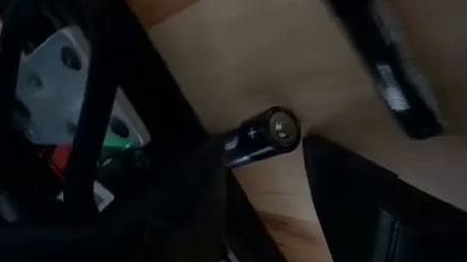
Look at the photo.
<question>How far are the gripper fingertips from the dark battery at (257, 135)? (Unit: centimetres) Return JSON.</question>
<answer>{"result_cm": 1.1}</answer>
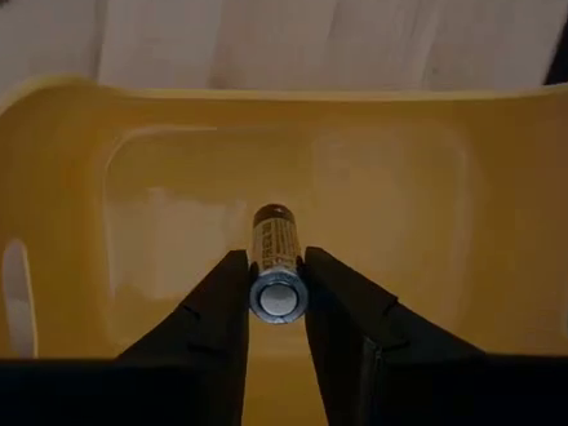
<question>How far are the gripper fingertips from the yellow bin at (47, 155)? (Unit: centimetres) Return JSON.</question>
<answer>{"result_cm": 8.7}</answer>
